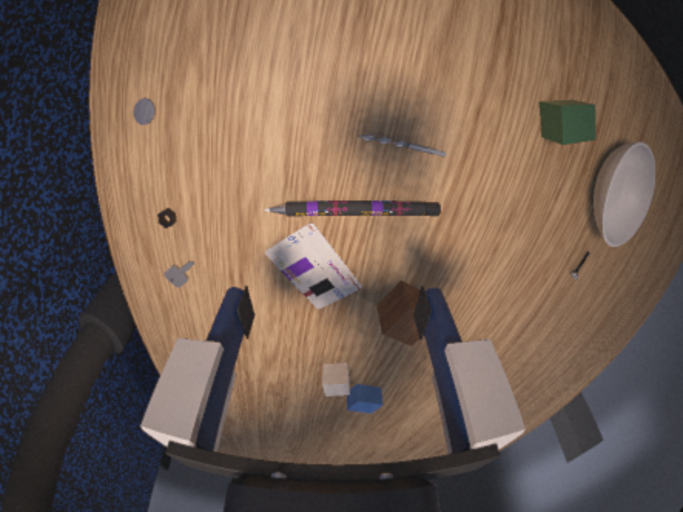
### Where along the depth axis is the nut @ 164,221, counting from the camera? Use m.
I'd estimate 0.212 metres.

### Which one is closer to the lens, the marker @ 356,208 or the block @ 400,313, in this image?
The marker is nearer.

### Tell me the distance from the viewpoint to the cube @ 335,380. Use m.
Somewhere near 0.316 metres.

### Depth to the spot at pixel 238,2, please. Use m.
Somewhere near 0.123 metres.

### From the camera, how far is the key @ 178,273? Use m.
Maybe 0.245 metres.

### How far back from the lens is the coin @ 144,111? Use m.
Around 0.158 metres.

